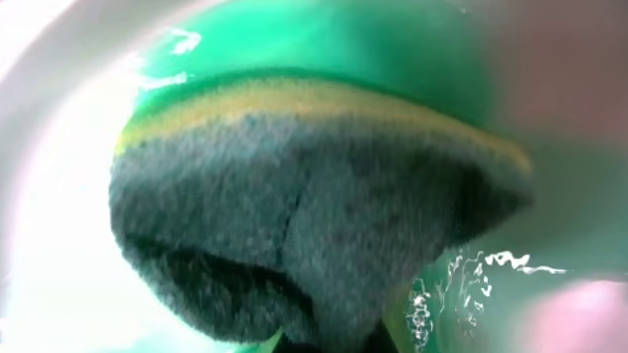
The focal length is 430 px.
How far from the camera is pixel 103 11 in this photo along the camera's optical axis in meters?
0.081

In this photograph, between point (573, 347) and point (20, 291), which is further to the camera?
point (573, 347)

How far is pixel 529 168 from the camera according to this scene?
0.096m

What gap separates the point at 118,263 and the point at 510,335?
0.102 m

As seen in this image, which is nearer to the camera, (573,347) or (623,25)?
(623,25)

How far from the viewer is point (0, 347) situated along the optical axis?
0.325 feet

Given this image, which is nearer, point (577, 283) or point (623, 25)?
point (623, 25)

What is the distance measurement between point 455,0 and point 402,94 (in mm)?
21

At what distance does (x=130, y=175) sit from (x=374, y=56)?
0.185ft

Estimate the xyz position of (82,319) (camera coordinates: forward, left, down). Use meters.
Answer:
(0.101, 0.053, 0.033)

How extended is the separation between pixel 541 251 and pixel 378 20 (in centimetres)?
7.1

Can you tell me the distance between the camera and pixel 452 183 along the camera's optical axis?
0.090 meters

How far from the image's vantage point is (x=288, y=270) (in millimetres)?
88

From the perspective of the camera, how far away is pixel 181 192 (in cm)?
9.1

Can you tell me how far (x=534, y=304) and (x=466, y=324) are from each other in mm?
20

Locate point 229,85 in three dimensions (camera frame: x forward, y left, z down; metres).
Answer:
(0.087, 0.017, -0.018)

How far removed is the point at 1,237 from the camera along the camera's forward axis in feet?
0.300

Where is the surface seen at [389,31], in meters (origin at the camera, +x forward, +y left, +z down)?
(0.085, -0.015, -0.029)

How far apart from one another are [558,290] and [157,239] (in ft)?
0.336

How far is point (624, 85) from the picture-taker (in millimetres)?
94

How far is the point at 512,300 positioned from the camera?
0.111 metres
